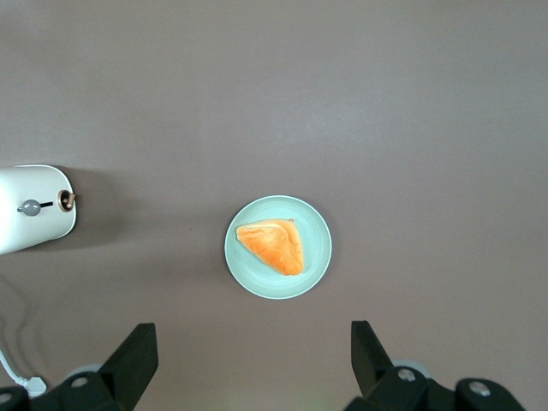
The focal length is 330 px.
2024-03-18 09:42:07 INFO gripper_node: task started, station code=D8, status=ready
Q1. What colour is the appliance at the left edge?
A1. White

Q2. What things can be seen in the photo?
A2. There is a round plate with a piece of toasted bread on it, part of a white appliance with a knob, a white cable, and black gripper parts on a plain surface.

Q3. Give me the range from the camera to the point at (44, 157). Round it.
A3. about 0.60m

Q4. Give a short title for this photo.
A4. Robot's view of a tabletop snack

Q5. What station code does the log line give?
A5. The log line gives the station code as D8.

